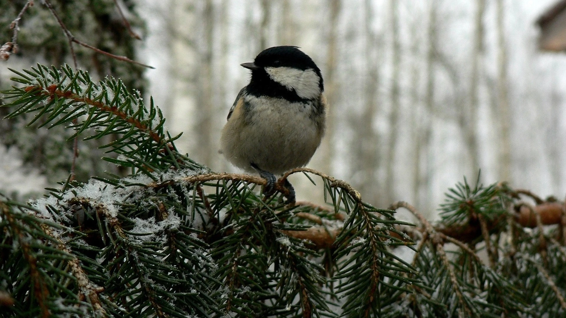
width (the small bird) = 4.3 cm.
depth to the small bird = 25.9 cm.
